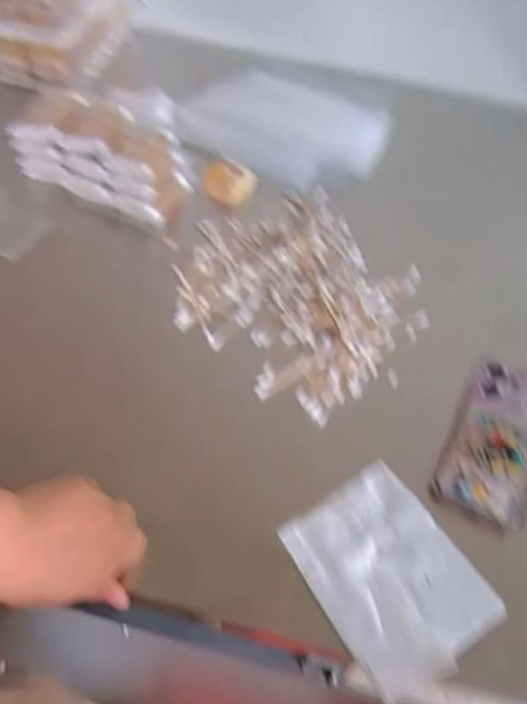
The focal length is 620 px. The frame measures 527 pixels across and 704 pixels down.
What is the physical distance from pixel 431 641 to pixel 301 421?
1.355 ft

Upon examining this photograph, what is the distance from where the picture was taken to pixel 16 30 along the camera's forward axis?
76.0 cm

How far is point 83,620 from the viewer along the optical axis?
0.868 m

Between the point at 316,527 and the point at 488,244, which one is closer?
the point at 316,527

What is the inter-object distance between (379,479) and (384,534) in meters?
0.047

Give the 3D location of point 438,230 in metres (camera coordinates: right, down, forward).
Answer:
(0.219, -0.153, 0.775)

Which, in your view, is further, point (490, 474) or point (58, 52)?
point (58, 52)

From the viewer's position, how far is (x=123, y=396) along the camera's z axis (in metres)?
0.806

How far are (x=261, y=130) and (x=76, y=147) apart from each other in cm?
23.5

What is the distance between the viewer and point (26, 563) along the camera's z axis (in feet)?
1.241

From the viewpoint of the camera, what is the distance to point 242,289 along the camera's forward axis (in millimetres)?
629

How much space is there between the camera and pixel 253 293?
0.632 metres

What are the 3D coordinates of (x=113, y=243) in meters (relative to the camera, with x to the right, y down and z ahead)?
(-0.169, -0.123, 0.687)

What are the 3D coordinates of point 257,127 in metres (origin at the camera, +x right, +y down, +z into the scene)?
(-0.007, -0.282, 0.766)

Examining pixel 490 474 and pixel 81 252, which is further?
pixel 81 252

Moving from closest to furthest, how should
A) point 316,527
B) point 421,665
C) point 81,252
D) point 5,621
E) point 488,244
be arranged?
point 421,665 < point 316,527 < point 81,252 < point 488,244 < point 5,621

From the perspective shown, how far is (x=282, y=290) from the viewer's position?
2.075 feet

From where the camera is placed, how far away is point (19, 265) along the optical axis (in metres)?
0.676

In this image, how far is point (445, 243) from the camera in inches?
30.56

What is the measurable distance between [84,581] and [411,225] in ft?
1.852

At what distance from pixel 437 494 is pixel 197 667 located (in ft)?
1.615

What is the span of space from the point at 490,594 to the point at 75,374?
53.2cm

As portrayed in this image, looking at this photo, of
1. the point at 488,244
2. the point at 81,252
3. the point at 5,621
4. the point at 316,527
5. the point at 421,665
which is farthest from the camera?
the point at 5,621
